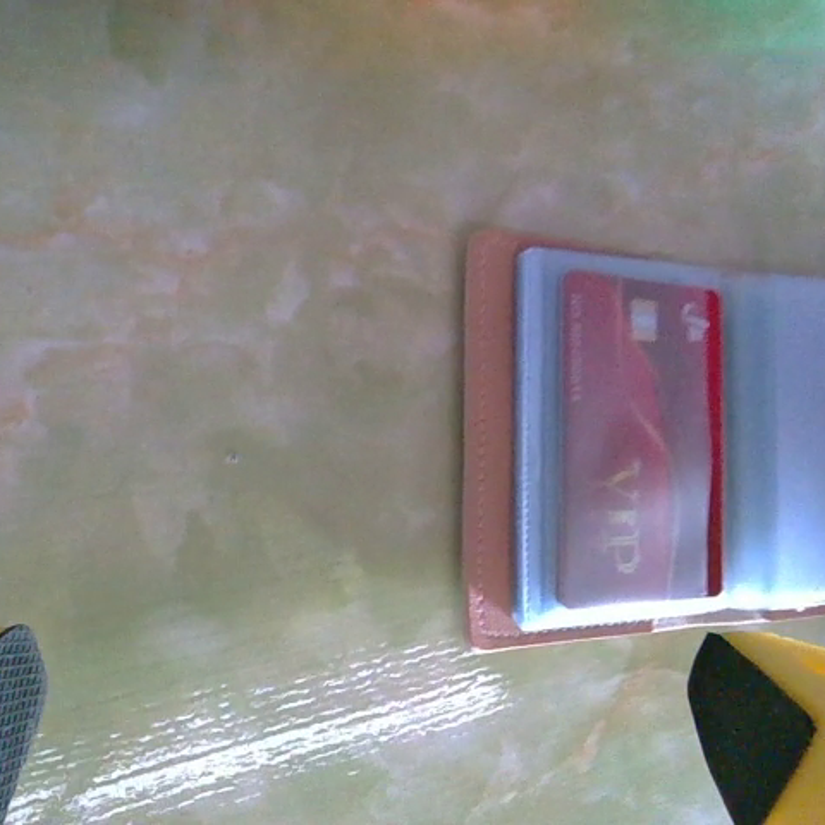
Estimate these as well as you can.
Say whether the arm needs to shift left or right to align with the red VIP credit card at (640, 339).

Right.

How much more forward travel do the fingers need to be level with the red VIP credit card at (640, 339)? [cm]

9.8 cm.

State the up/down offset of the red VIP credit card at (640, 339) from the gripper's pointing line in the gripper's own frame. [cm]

0.2 cm up.

